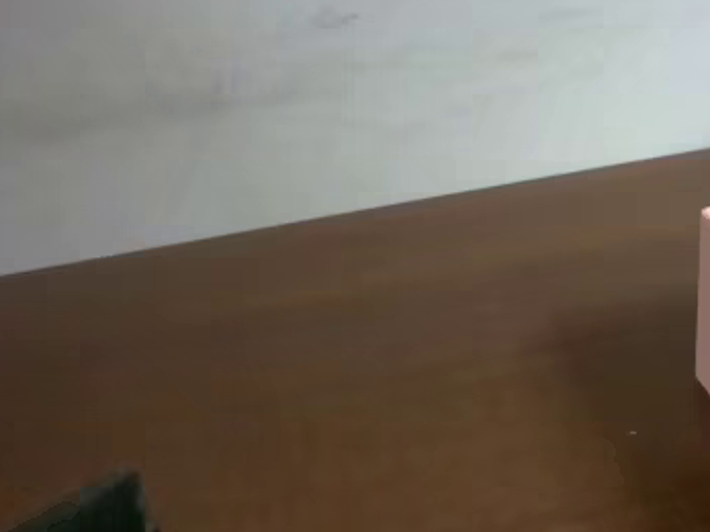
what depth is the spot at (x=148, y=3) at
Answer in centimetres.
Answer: ~56.7 cm
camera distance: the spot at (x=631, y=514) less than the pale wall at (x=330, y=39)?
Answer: yes
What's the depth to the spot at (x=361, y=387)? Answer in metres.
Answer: ~0.404 m
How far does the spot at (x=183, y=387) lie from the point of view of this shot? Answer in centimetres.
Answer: ~45.2 cm
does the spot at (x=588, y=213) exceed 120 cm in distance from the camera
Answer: no
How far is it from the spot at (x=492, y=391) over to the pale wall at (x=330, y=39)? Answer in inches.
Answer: ~13.5 in
